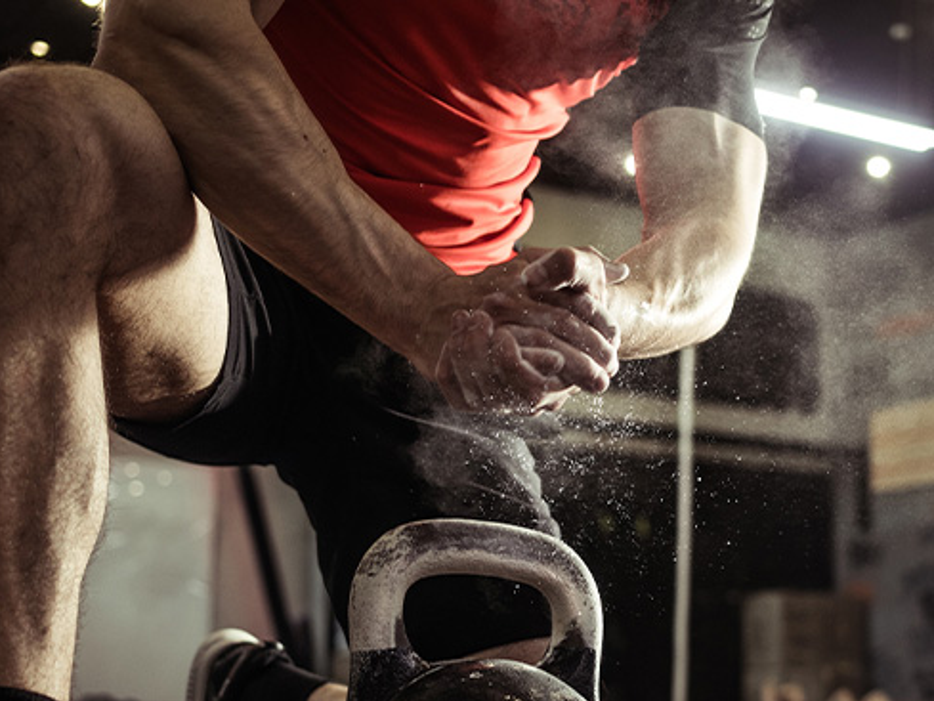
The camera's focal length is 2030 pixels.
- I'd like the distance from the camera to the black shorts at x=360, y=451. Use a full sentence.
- The image puts the black shorts at x=360, y=451 at a depth of 5.2 feet.
